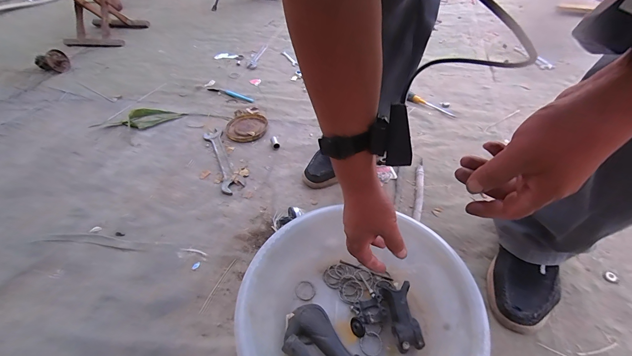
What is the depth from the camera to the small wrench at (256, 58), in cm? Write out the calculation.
Opposite edges: (265, 44), (251, 69)
Actual size parallel to the image plane ≈ 11.6 cm
Size in pixels = sqrt((265 - 251)^2 + (69 - 44)^2) = 29 px
Focal length ≈ 300 px
Depth = focal length * actual size / size in pixels = 300 * 11.6 / 29 = 120.0 cm
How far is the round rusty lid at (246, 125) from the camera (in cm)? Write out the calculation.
Opposite edges: (225, 128), (267, 128)
Actual size parallel to the image plane ≈ 12.8 cm
Size in pixels = 267 - 225 = 42 px
Depth = focal length * actual size / size in pixels = 300 * 12.8 / 42 = 91.4 cm
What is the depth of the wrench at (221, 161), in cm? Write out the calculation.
Opposite edges: (211, 132), (232, 194)
Actual size parallel to the image plane ≈ 17.9 cm
Size in pixels = sqrt((232 - 211)^2 + (194 - 132)^2) = 65 px
Depth = focal length * actual size / size in pixels = 300 * 17.9 / 65 = 82.6 cm
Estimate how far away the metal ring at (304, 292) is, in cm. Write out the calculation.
Opposite edges: (294, 291), (315, 291)
Actual size parallel to the image plane ≈ 3.9 cm
Size in pixels = 315 - 294 = 21 px
Depth = focal length * actual size / size in pixels = 300 * 3.9 / 21 = 55.7 cm
